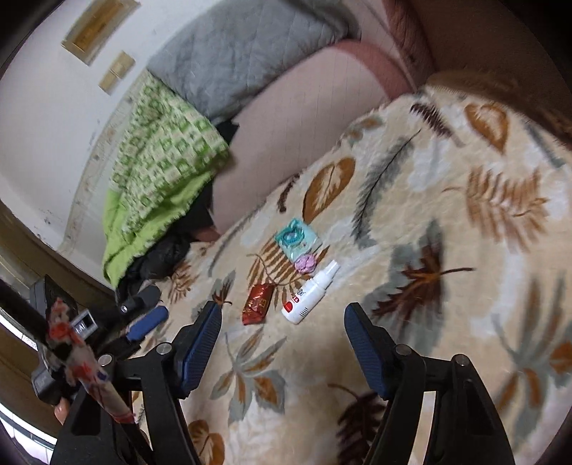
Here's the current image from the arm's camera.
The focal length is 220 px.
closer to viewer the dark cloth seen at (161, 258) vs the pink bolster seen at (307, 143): pink bolster
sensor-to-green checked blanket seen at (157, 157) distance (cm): 50
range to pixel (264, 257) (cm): 41
